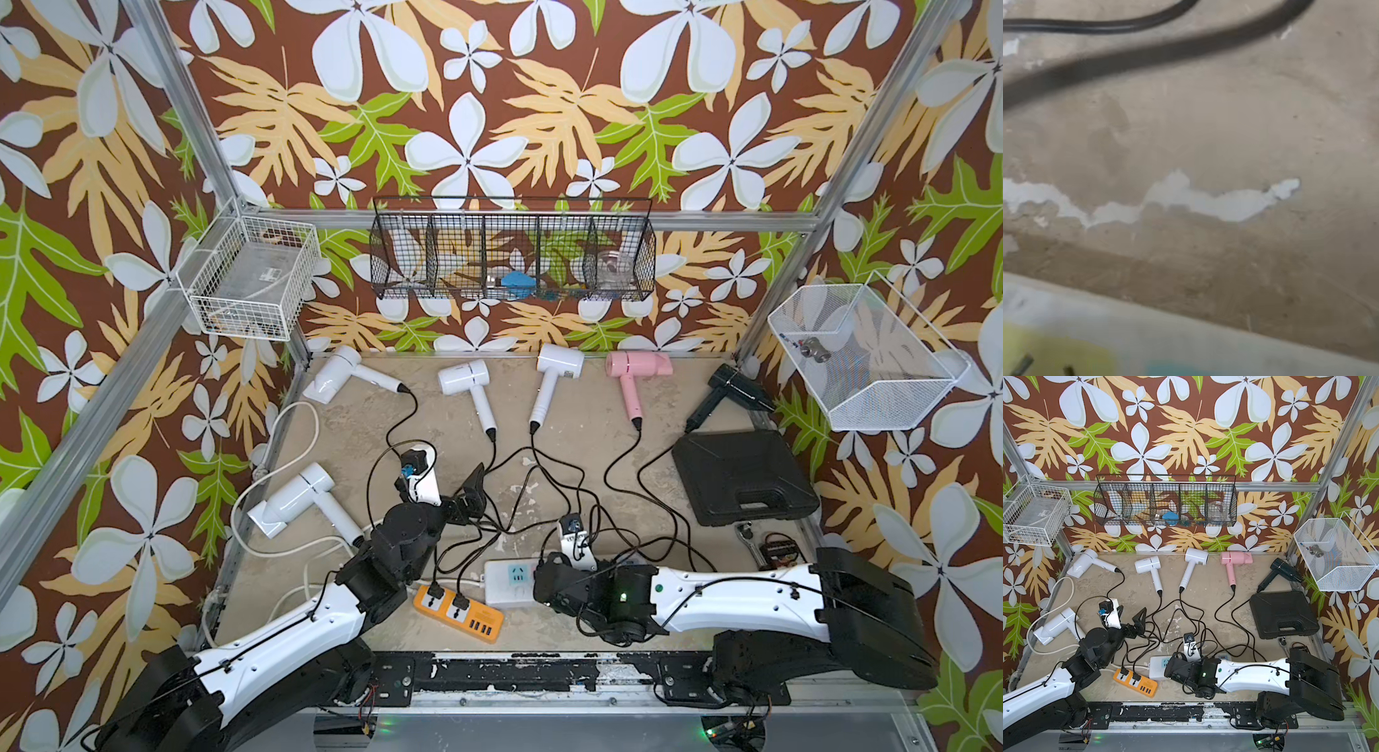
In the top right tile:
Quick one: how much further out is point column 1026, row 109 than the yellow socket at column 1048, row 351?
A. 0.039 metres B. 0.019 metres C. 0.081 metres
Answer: A
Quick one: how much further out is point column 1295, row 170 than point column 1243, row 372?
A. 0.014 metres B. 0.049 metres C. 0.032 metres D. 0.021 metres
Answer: B
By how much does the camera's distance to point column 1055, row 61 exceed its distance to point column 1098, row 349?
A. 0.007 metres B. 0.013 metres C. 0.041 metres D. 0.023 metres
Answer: C
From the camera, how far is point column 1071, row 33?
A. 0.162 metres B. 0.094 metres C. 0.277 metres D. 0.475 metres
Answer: A
